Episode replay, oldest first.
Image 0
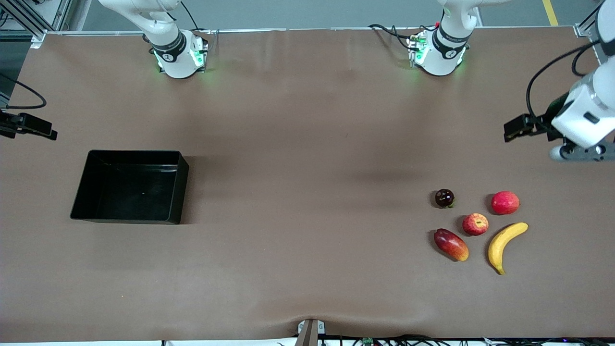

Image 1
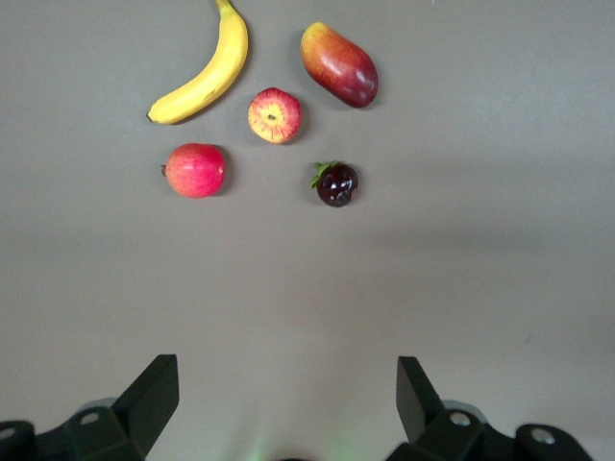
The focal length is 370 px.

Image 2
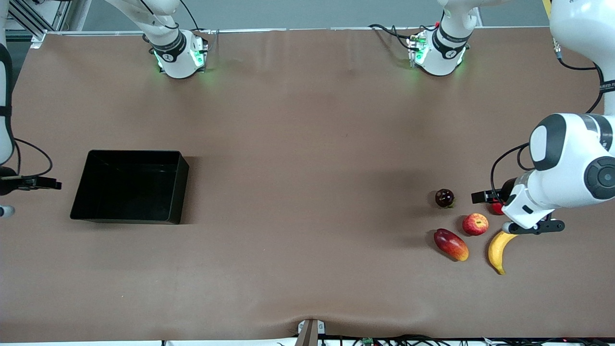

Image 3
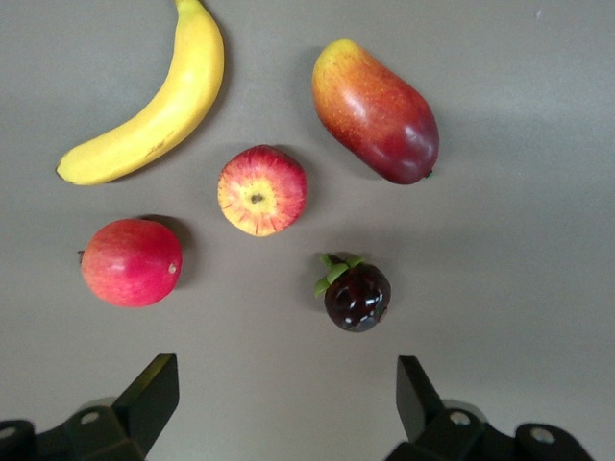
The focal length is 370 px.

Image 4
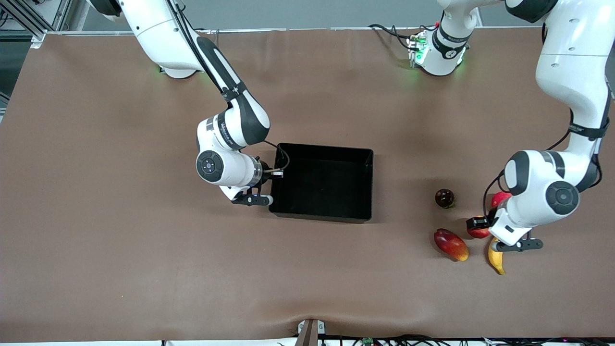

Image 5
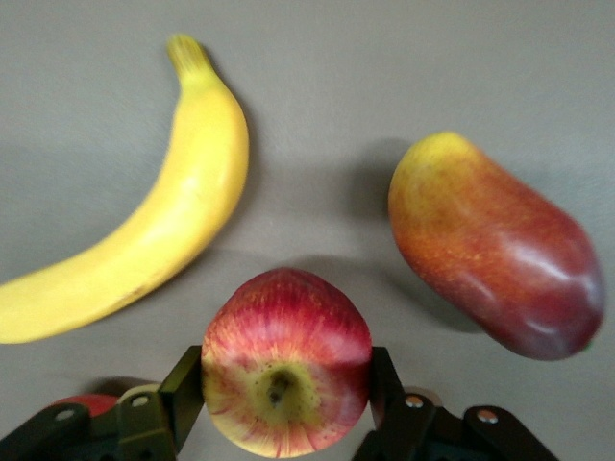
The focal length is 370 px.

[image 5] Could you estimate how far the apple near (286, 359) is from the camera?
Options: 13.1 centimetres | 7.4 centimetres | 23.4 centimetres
13.1 centimetres
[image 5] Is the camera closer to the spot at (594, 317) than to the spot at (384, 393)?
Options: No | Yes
No
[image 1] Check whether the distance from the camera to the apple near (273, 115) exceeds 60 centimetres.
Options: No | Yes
No
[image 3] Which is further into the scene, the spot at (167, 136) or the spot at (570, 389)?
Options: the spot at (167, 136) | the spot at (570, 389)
the spot at (570, 389)
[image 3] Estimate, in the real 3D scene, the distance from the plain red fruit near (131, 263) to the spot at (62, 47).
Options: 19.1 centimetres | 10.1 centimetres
19.1 centimetres
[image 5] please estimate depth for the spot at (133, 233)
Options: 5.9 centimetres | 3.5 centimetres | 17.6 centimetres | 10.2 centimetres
17.6 centimetres
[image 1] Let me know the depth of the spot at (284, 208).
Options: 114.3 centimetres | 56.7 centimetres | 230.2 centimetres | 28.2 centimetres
56.7 centimetres
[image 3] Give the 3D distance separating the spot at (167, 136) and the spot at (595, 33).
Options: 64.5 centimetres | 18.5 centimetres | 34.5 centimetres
34.5 centimetres
